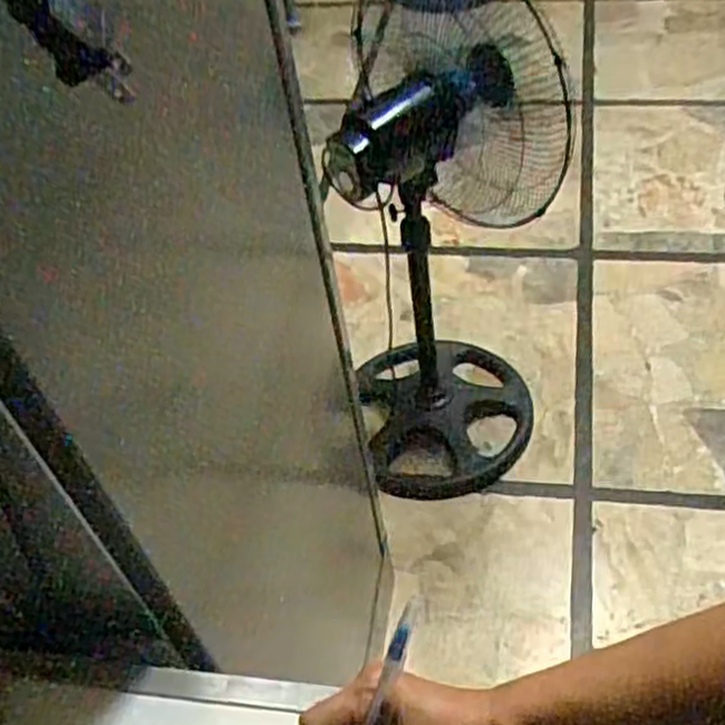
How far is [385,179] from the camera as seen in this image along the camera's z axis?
1.372 m

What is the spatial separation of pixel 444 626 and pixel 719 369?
0.956 m

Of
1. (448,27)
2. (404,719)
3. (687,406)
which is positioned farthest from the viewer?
(687,406)

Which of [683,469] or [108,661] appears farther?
[683,469]

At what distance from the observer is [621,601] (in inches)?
59.03

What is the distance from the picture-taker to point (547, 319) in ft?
7.007

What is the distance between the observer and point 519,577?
61.77 inches

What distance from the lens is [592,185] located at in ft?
8.769

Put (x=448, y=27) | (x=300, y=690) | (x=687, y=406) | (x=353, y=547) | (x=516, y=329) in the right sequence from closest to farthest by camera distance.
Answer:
(x=300, y=690) → (x=448, y=27) → (x=353, y=547) → (x=687, y=406) → (x=516, y=329)

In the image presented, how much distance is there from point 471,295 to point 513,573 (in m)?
0.975

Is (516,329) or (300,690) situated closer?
(300,690)

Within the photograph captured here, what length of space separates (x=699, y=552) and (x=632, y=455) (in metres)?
0.279

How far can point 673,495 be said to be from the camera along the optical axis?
165.7cm

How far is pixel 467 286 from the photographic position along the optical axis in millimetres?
2369

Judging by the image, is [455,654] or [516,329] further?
[516,329]

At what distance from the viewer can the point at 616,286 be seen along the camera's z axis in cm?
219.0

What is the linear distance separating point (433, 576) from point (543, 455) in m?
0.389

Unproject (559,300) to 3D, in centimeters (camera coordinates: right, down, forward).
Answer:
(53.1, -16.1, 218.3)

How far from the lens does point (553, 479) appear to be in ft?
5.702

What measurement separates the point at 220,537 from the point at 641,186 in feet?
5.735

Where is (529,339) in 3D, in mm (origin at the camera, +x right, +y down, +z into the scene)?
(436, -55, 2111)

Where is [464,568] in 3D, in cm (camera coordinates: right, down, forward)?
(20.8, 41.6, 160.8)

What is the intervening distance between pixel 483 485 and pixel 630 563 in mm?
354
